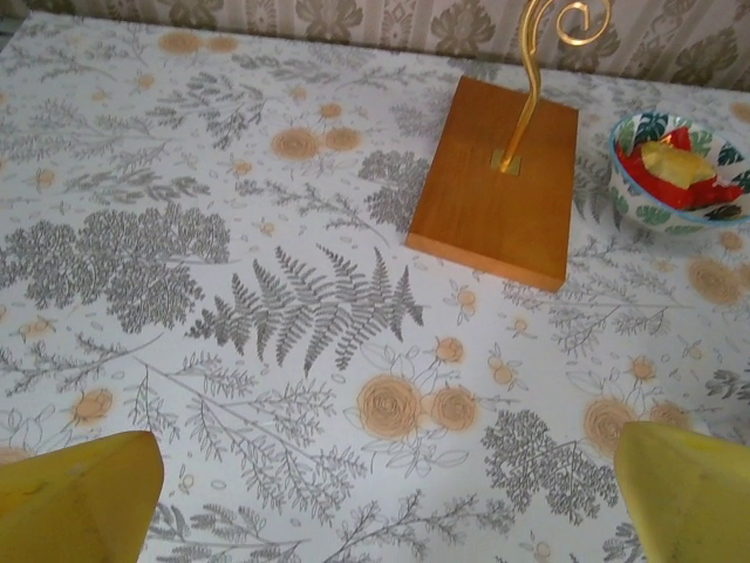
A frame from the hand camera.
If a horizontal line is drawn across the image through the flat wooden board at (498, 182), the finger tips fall below it.
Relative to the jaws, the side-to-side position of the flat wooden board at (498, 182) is 3.8 inches right.
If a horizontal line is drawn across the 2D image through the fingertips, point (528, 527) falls below it.
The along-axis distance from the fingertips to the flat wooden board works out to 12.1 inches.
